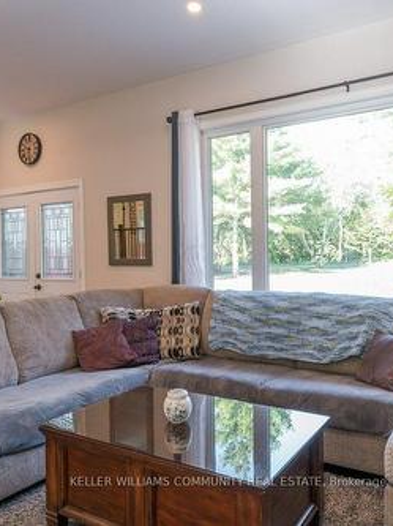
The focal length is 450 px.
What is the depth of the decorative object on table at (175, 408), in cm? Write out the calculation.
Opposite edges: (177, 388), (177, 424)
Real size ≈ 14.7 cm
Apparent size = 424 - 388 = 36 px
Distance = focal length × real size / apparent size = 450 × 14.7 / 36 = 183.8 cm
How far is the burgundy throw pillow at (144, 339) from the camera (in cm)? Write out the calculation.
Opposite edges: (141, 317), (141, 364)
Real size ≈ 33.8 cm
Apparent size = 364 - 317 = 47 px
Distance = focal length × real size / apparent size = 450 × 33.8 / 47 = 323.6 cm
